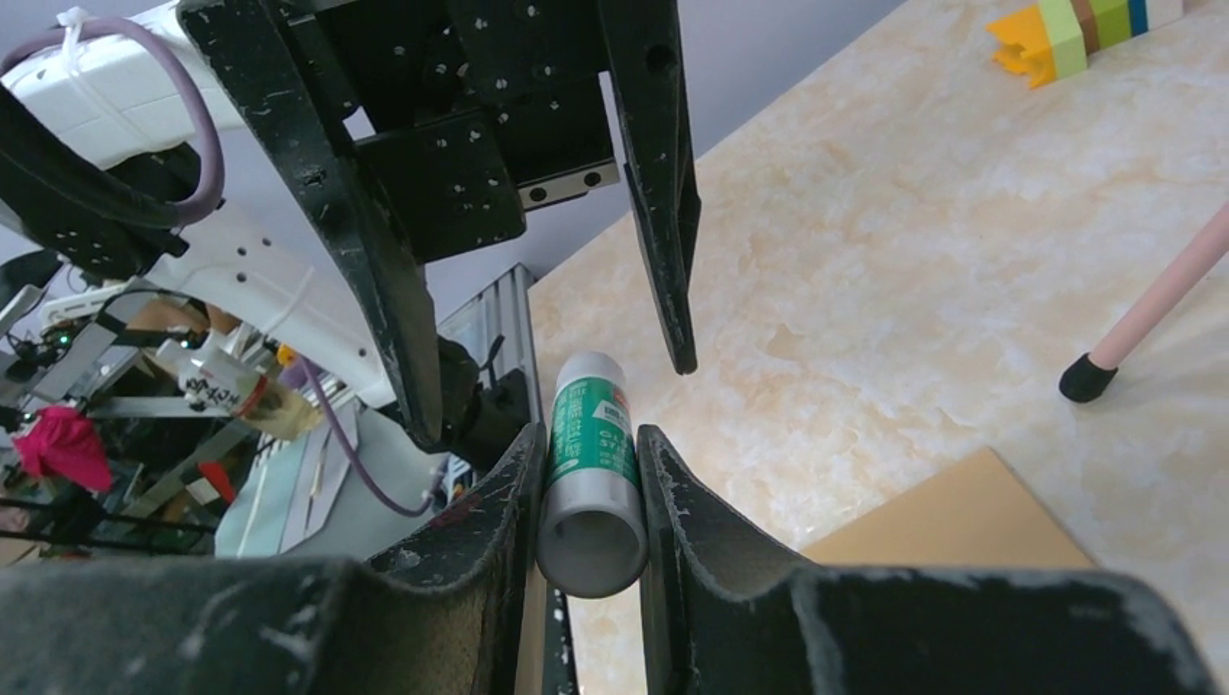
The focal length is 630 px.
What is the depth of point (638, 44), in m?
0.157
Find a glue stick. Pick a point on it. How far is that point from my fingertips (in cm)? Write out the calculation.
Where the fingertips would meet: at (598, 438), depth: about 14.9 cm
Glue stick: at (590, 532), depth: about 8.4 cm
Ahead = object depth - fingertip depth = 8.4 - 14.9 = -6.5 cm
Right of the fingertips: about 0.1 cm
Down from the fingertips: about 0.4 cm
Distance = sqrt(ahead^2 + right^2 + down^2) = sqrt((-6.5)^2 + 0.1^2 + 0.4^2) = 6.5 cm
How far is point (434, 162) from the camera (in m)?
0.195
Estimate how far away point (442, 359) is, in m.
0.549
